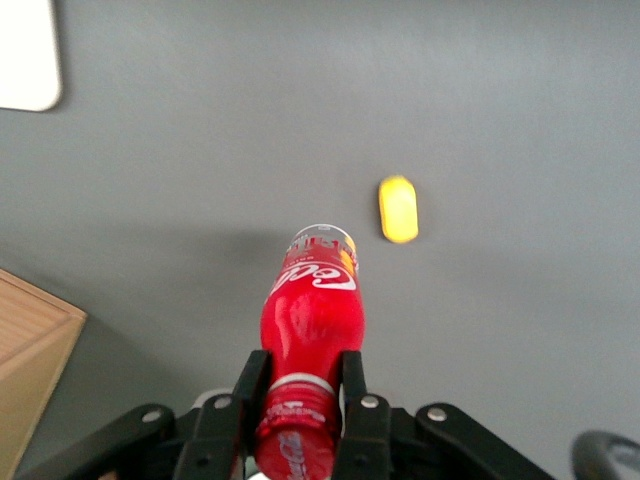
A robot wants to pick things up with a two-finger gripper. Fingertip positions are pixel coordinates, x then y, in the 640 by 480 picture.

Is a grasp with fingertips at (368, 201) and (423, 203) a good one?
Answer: Yes

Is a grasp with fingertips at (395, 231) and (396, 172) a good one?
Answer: No

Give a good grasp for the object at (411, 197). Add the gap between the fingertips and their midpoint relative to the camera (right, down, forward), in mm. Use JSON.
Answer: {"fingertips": [[371, 211], [421, 205]], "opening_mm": 62, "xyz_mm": [89, -39, 479]}

